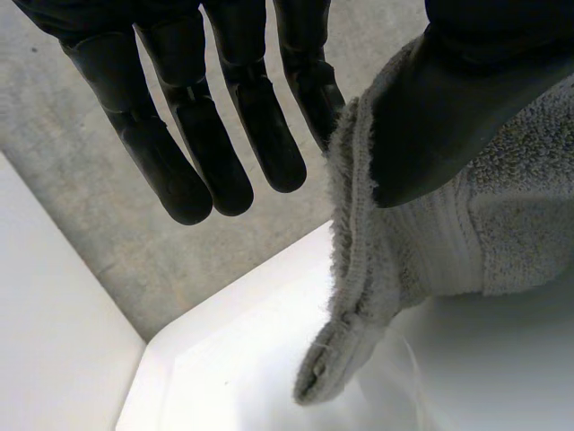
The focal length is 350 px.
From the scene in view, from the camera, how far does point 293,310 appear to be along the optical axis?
0.39 meters

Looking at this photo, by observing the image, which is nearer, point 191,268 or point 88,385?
point 88,385

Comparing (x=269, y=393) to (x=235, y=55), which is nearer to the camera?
(x=235, y=55)

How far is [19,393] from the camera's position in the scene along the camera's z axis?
31.3cm

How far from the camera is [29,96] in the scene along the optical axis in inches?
20.67

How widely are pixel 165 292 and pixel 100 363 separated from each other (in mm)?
175

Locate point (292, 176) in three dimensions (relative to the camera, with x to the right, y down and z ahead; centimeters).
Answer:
(0.2, -1.7, 14.4)

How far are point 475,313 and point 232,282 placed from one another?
1.487ft

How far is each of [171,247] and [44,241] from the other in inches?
7.10

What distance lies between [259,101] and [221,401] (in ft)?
0.87

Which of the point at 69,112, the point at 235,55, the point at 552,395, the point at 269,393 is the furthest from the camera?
the point at 69,112

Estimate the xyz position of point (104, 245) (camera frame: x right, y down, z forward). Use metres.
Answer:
(-0.299, 0.044, 0.571)

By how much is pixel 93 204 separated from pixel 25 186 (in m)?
0.10

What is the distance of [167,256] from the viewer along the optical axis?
595 mm

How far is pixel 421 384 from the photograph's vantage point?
0.21 meters

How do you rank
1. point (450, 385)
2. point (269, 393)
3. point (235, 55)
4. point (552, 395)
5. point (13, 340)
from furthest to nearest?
point (13, 340) > point (269, 393) > point (450, 385) > point (552, 395) > point (235, 55)

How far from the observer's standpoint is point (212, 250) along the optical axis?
0.61 meters

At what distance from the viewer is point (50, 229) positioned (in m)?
0.52

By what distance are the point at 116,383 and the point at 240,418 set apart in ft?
0.83

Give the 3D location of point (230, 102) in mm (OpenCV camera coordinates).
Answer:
(-95, -193, 587)

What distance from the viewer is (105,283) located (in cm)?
57.7

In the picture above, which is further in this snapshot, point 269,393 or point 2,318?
point 2,318

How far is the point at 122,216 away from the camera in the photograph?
1.879 feet
